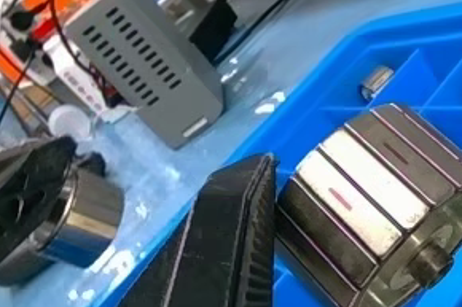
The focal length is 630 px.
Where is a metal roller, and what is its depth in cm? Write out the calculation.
Pixel: (376, 210)
Edge pixels: (302, 279), (455, 146)
Apparent span = sqrt((455 - 302)^2 + (279 - 146)^2) = 203 px
Actual span ≈ 3.4 cm
Depth = focal length * actual span / apparent span = 630 * 3.4 / 203 = 10.6 cm
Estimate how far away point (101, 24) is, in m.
0.64
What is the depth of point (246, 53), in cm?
83.7
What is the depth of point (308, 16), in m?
0.79
